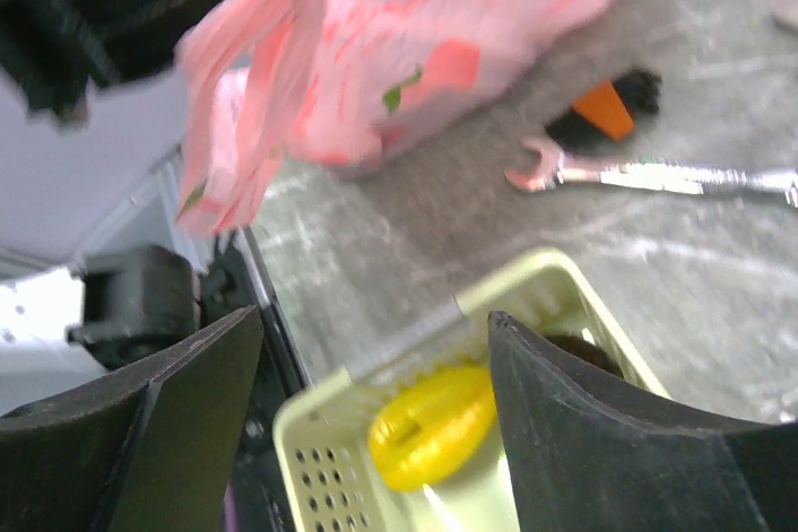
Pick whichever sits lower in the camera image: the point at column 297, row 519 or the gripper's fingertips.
The point at column 297, row 519.
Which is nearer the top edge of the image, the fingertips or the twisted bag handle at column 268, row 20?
The twisted bag handle at column 268, row 20.
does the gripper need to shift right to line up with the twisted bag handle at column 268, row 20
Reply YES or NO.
NO.
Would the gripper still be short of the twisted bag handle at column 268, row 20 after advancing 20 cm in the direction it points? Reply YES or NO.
NO.
